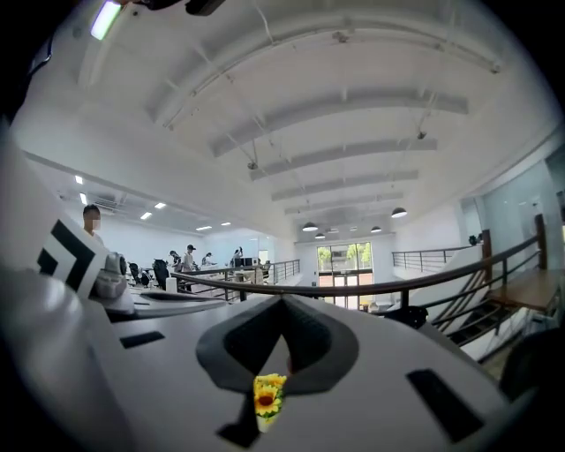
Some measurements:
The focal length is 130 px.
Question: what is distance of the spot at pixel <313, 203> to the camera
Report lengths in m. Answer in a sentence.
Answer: The depth is 5.57 m.

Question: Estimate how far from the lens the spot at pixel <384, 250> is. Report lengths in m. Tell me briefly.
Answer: Close to 5.39 m.

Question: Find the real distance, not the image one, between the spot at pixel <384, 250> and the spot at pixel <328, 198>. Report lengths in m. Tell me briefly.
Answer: ~3.67 m

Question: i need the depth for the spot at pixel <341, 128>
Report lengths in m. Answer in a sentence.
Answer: It's 2.34 m away.

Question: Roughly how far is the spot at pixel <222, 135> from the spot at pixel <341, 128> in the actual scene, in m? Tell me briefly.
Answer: About 2.49 m apart.

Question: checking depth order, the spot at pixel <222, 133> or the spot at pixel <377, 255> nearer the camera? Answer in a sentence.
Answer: The spot at pixel <222, 133> is closest.

